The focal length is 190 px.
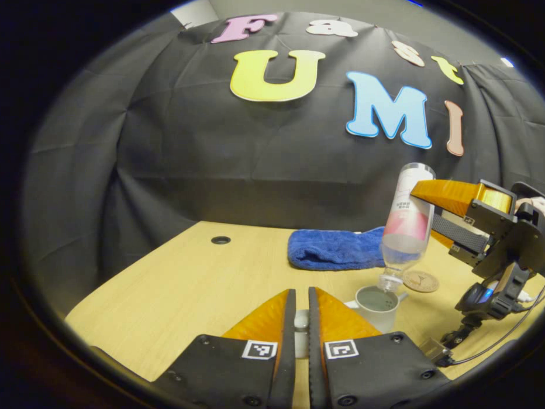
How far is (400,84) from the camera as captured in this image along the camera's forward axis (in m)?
0.481

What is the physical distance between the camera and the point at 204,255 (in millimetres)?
424

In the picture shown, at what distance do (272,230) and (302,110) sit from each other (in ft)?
1.572

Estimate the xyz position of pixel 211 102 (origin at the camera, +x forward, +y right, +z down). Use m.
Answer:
(0.550, -0.231, -0.407)

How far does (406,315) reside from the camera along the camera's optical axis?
0.636 ft

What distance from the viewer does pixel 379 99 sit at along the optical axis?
50.8 centimetres

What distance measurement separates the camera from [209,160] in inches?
23.66

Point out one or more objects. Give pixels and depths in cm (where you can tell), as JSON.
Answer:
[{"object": "worktop", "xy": [188, 286], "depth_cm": 29.2}, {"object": "open teapot", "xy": [378, 305]}, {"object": "folded blue towel", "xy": [335, 248], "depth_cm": 43.1}, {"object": "water bottle", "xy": [409, 225]}, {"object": "round wooden coaster", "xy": [420, 281], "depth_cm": 27.8}]

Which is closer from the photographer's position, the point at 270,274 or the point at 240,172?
the point at 270,274

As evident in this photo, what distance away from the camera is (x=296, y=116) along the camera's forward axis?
1.835 ft

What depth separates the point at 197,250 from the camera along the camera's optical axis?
1.485 ft

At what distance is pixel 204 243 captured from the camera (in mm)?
504

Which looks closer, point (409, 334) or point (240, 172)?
point (409, 334)

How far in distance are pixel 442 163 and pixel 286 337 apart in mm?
882

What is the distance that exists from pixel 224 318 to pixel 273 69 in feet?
2.674

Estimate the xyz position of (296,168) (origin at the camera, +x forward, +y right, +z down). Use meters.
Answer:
(0.595, 0.075, -0.135)

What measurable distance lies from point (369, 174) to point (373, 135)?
161 millimetres

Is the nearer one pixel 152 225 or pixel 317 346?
pixel 317 346
